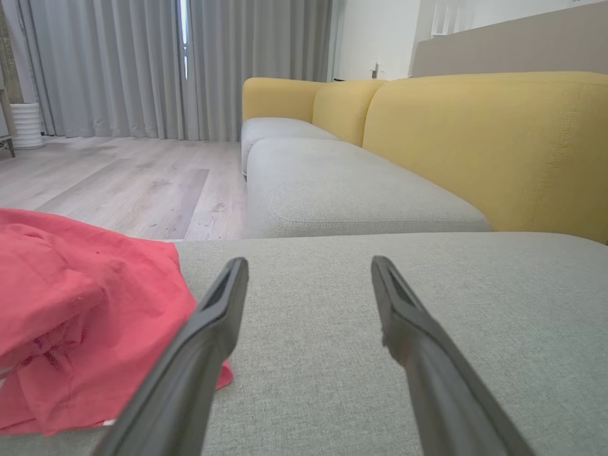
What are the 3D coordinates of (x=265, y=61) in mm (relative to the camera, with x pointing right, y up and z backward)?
(-404, 1741, -3287)

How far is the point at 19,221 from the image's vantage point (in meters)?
0.266

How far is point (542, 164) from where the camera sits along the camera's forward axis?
666 millimetres

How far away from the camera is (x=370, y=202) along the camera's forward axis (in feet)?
2.290

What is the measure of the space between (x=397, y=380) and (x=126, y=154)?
2883 millimetres

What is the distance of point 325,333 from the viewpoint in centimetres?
25.9

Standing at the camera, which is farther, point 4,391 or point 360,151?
point 360,151

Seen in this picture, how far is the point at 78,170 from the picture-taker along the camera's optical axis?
2.039 metres

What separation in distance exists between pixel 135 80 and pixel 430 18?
2.812 metres

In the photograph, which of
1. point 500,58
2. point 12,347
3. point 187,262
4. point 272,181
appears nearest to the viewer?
point 12,347

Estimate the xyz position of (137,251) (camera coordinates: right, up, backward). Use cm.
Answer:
(-15.1, -2.2, -27.9)

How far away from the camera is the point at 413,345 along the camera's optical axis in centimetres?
7.1

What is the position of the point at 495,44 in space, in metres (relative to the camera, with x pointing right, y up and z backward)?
(0.738, 0.710, -1.181)

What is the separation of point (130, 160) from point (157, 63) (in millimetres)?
1355

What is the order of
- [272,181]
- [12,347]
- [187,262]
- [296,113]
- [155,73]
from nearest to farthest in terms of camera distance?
[12,347] → [187,262] → [272,181] → [296,113] → [155,73]

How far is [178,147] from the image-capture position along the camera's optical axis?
2963mm

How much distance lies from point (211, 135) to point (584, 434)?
3.665m

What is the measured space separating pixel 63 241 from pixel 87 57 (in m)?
3.685

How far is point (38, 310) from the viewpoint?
16.7 cm

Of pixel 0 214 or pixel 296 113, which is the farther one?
pixel 296 113

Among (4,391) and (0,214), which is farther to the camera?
(0,214)

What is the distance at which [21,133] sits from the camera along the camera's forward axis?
2436 millimetres

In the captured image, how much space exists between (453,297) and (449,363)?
0.286 metres
